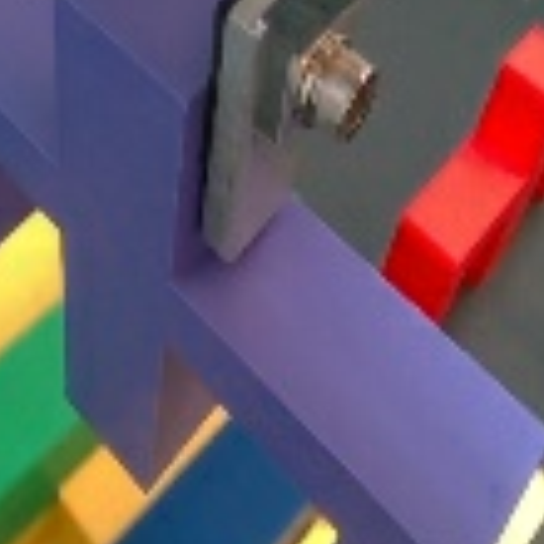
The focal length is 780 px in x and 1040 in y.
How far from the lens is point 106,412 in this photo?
19.1 cm

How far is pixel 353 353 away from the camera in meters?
0.146

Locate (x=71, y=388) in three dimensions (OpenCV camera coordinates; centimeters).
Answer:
(-5.3, 2.3, 19.8)

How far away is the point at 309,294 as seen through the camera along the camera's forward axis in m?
0.150

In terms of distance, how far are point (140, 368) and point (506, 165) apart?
274 millimetres

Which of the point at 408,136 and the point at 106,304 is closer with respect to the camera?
the point at 106,304

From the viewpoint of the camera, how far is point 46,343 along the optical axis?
0.288 metres

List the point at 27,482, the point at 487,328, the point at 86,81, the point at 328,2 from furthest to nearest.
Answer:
the point at 487,328 > the point at 27,482 > the point at 86,81 > the point at 328,2

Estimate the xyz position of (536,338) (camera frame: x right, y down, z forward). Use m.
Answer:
(0.135, 0.027, 0.438)

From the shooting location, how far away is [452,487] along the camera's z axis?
13.7 centimetres

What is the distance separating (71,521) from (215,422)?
64mm

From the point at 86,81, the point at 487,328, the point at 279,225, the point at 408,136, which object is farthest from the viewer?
the point at 408,136

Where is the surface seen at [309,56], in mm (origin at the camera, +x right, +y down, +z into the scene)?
(5, -23, 113)

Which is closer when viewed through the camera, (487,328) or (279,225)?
(279,225)

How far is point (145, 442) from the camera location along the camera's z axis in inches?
7.26

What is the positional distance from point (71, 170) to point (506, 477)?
3.51 inches

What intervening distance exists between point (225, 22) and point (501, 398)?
0.072 metres

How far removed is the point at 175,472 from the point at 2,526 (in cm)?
6.8

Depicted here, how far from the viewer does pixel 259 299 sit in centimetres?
14.8

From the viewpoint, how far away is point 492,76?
537 mm

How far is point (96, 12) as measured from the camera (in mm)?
126

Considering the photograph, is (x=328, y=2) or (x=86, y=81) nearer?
(x=328, y=2)
